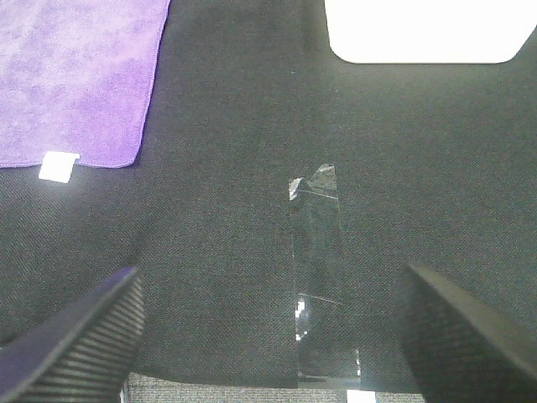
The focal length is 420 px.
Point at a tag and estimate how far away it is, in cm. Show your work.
Pixel: (58, 166)
Edges: (42, 163), (72, 168)
Size in the image = sqrt((72 - 42)**2 + (168 - 163)**2) = 30 px
Physical size ~ 2.8 cm
Distance = focal length * physical size / size in the image = 420 * 2.8 / 30 = 39.2 cm
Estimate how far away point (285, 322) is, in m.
0.314
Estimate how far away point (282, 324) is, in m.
0.313
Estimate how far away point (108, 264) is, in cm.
33.5
